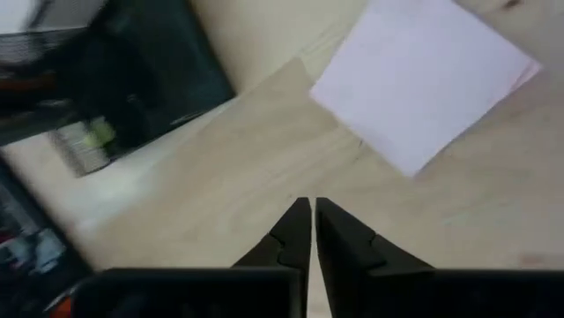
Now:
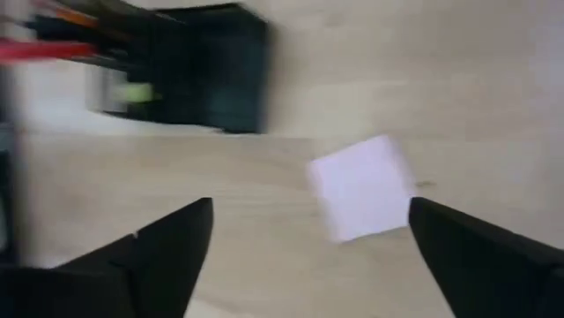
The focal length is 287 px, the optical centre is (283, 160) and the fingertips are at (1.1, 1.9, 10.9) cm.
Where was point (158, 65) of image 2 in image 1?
[83, 95]
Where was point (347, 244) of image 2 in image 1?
[427, 170]
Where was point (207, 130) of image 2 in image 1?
[190, 127]
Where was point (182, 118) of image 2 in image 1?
[158, 132]
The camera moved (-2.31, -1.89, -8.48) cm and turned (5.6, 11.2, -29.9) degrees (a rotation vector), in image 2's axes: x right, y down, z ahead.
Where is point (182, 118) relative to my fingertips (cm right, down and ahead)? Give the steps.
Same point in image 1: (158, 132)
Lens distortion: small
Corrected for the turn = (158, 132) rotated by (-5.6, -11.2, 29.9) degrees = (117, 79)
Parallax in x = 117 - 182 = -65 px
Pixels from centre = 117 - 283 = -166 px
Depth = (focal length · move right - pixels from centre · move ahead) / parallax = (287 · (-2.31) - (-166) · (-8.48)) / (-65) = (-662.97 - 1407.68) / (-65) = -2070.65 / (-65) = 31.9 cm
Right of the camera = (x - centre x) · depth / focal length = (182 - 283) · 31.9 / 287 = -11.2 cm
Down from the camera = (y - centre y) · depth / focal length = (118 - 160) · 31.9 / 287 = -4.7 cm
Offset = (right, down, depth) - fingertips = (-11.2, -4.7, 31.9) - (1.1, 1.9, 10.9) = (-12.3, -6.6, 21.0) cm
Would closing now pinch that exact spot? no
